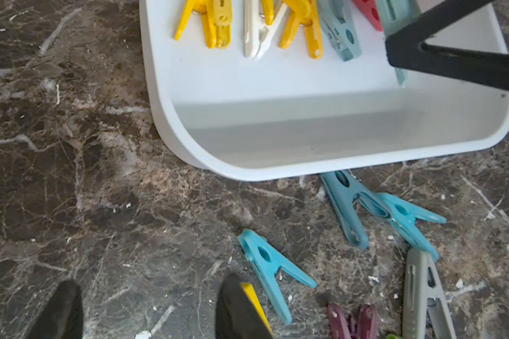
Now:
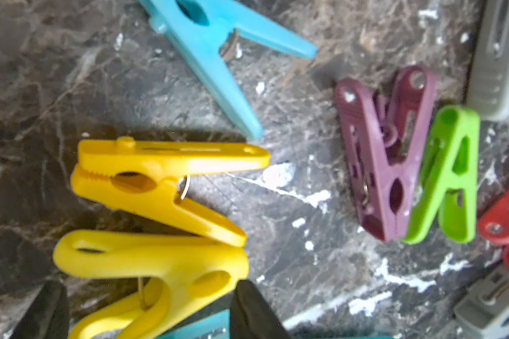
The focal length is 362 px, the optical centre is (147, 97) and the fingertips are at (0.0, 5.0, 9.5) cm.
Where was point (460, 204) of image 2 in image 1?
out of view
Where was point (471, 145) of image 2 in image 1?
out of view
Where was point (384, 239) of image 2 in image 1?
out of view
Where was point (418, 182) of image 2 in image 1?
out of view
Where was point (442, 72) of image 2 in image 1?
[385, 313]
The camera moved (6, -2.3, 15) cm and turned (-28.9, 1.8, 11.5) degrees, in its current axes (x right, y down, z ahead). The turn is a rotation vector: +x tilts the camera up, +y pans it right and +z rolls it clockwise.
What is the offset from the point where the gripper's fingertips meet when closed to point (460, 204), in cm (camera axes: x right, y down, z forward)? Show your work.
Match in image 1: out of view, so can't triangulate
Depth ≈ 13.5 cm
Right of the camera ≈ 11.7 cm
Down from the camera ≈ 3.7 cm
Offset = (right, down, depth) - fingertips = (11.7, 3.7, 13.5) - (0.0, 5.0, 9.5) = (11.7, -1.3, 4.0) cm
Between the fingers? no
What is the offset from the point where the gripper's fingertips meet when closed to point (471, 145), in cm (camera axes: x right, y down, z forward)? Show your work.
Match in image 1: out of view, so can't triangulate
Depth ≈ 12.9 cm
Right of the camera = (x - centre x) × depth / focal length = (471 - 147) × 12.9 / 362 = 11.5 cm
Down from the camera = (y - centre y) × depth / focal length = (145 - 97) × 12.9 / 362 = 1.7 cm
Offset = (right, down, depth) - fingertips = (11.5, 1.7, 12.9) - (0.0, 5.0, 9.5) = (11.5, -3.3, 3.4) cm
Between the fingers? no
